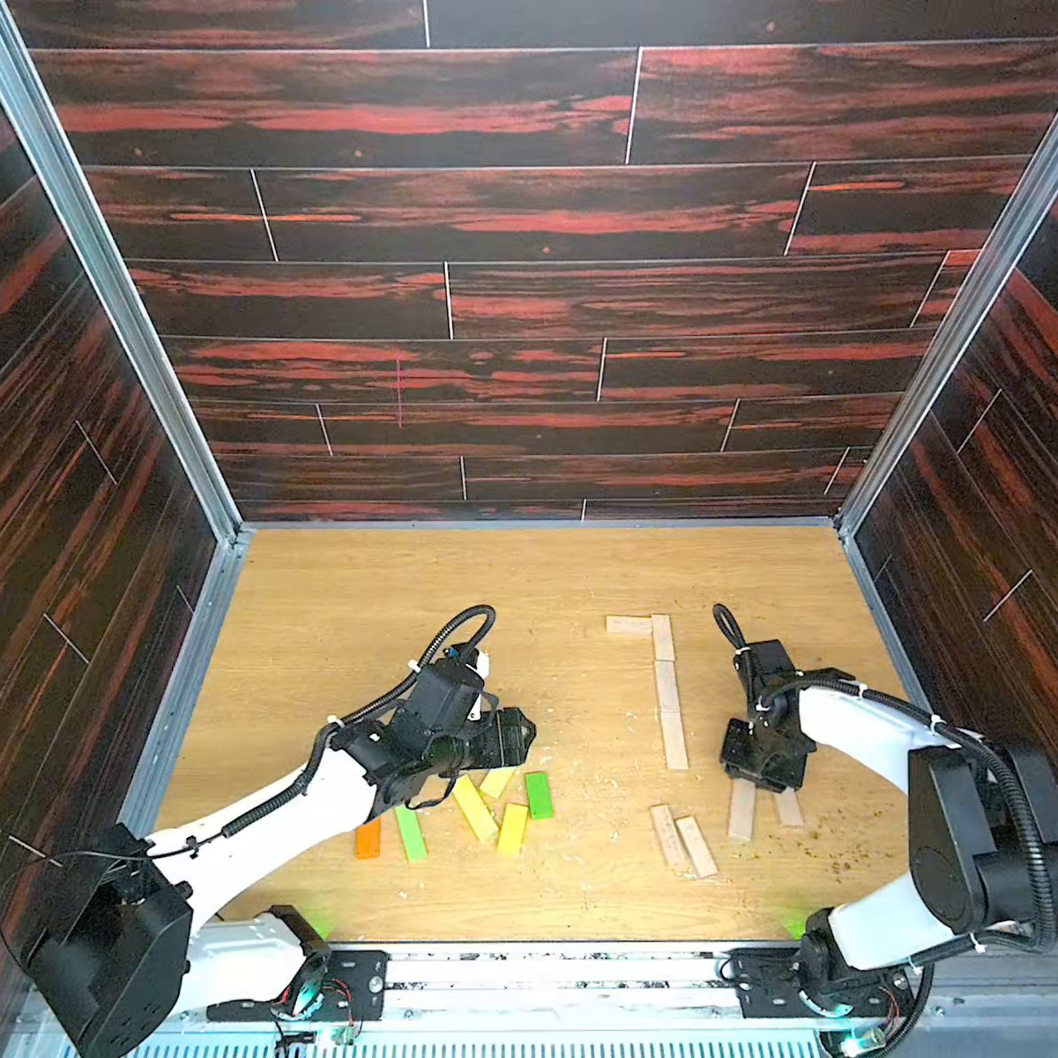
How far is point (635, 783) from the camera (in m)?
0.902
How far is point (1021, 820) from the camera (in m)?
0.401
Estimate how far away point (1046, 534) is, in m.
0.792
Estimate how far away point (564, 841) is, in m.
0.854
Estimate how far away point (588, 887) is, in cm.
82.2
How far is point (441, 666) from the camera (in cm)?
65.6
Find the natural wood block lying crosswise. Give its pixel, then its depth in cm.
(616, 624), 106.0 cm
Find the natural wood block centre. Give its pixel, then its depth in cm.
(670, 701), 98.1 cm
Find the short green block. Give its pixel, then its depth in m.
(539, 783), 0.900 m
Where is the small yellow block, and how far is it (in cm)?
(511, 835), 85.1 cm
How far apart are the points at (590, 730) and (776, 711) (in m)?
0.326
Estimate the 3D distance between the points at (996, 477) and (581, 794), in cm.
70.8
